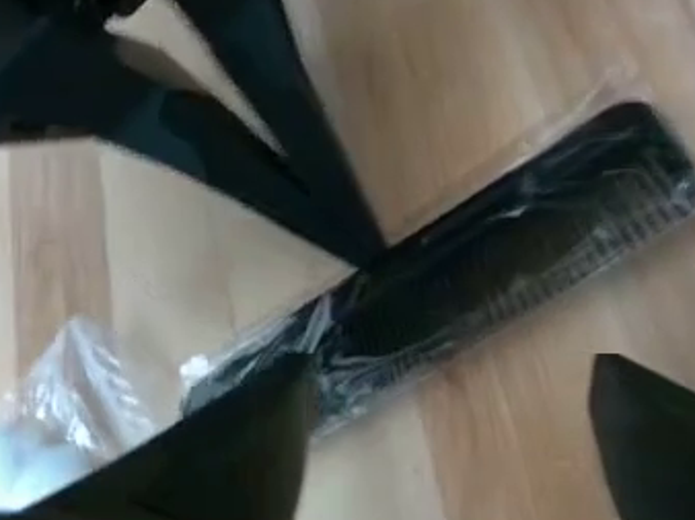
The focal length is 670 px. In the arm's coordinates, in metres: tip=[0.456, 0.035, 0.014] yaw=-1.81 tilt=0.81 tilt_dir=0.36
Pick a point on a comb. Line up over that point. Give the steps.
Comb: pixel (531, 253)
Going straight down, the gripper lands at: (499, 391)
Gap right in the image ≈ 0.010 m
Gap up in the image ≈ 0.024 m
Image right, in the arm's axes = (cos(yaw), sin(yaw)) = (cos(-1.81), sin(-1.81)) = (-0.237, -0.972)
Image up, in the arm's axes = (-sin(yaw), cos(yaw)) = (0.972, -0.237)
Move = gap right × image right + gap up × image up = 0.010 × (-0.237, -0.972) + 0.024 × (0.972, -0.237) = (0.021, -0.015) m
Target = tip + move = (0.456, 0.035) + (0.021, -0.015) = (0.477, 0.020) m
Distance to move = √(0.021² + (-0.015)²) = 0.026 m
Lined up before moving (within 0.02 m)? 0.026 ≥ 0.02, so no
